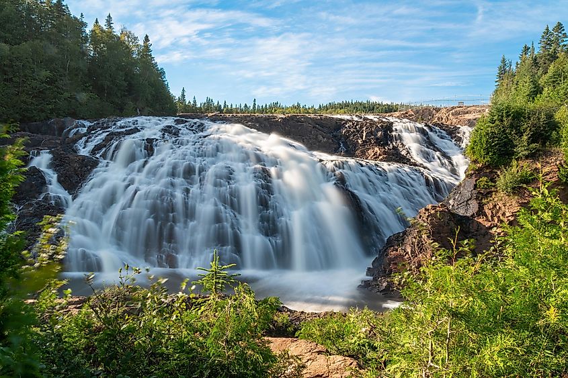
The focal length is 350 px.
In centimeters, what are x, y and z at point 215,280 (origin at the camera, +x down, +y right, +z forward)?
(72, -54, 279)

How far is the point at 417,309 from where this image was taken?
2.52m

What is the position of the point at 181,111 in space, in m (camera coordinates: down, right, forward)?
(-12.46, -16.57, 57.19)

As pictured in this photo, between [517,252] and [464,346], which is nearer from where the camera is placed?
[464,346]

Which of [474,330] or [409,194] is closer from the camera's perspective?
[474,330]

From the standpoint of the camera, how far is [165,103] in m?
40.7

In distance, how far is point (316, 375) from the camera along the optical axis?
138 inches

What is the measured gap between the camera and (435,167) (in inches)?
1057

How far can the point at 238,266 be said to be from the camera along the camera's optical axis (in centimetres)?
1342

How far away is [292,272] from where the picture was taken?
1319 centimetres

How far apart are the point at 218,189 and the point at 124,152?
6399mm

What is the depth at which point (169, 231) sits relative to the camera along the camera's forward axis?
14070mm

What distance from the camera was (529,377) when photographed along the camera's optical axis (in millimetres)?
2227

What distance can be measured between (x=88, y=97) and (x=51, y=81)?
288cm

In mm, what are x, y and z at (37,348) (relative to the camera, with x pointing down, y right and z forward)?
(854, -1319, 1902)

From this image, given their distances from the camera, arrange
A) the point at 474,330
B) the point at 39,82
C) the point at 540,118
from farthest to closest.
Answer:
the point at 39,82, the point at 540,118, the point at 474,330

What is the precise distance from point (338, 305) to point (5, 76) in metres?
29.0

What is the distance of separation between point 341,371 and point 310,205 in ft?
41.9

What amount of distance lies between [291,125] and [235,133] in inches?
297

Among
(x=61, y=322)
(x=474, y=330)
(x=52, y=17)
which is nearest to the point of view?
(x=474, y=330)

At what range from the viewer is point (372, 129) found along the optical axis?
3162cm

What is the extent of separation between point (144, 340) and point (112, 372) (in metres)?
0.33

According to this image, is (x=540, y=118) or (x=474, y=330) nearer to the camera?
(x=474, y=330)
